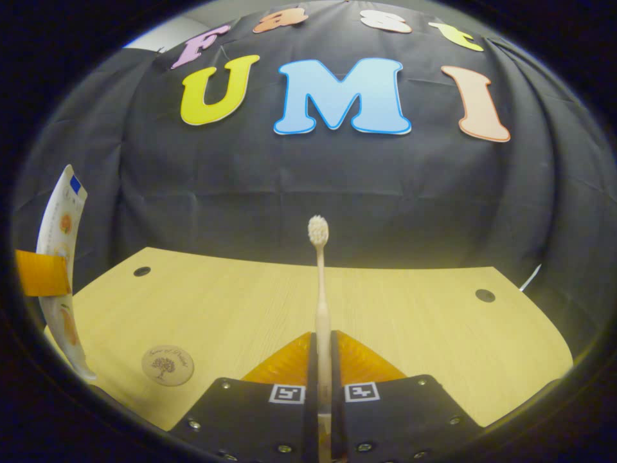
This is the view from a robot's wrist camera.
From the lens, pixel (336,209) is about 54.1 centimetres away.
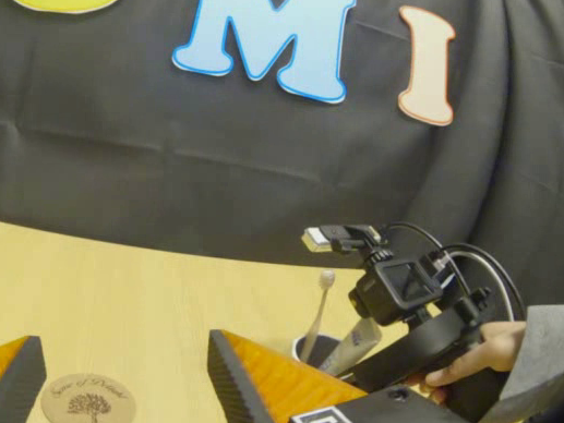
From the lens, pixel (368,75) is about 89.6 centimetres away.
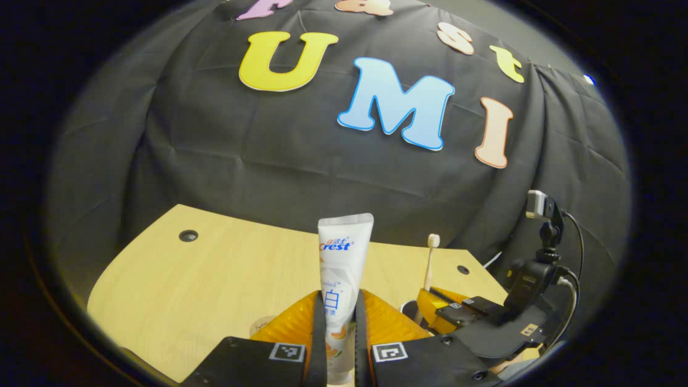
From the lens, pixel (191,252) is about 38.3 centimetres away.
